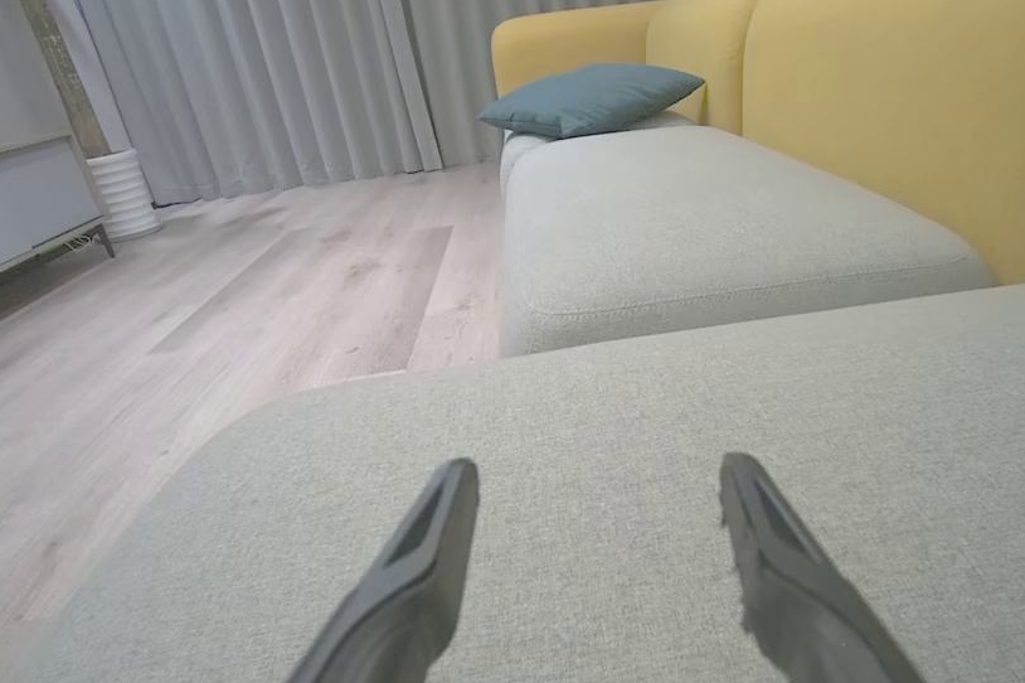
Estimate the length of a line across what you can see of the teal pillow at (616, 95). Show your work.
True size ≈ 64.8 cm
Opposite edges: (479, 115), (701, 83)
Apparent size = √((701 - 479)² + (115 - 83)²) = 224 px
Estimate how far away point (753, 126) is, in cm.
148.2
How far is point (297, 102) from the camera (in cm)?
327.5
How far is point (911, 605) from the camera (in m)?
0.241
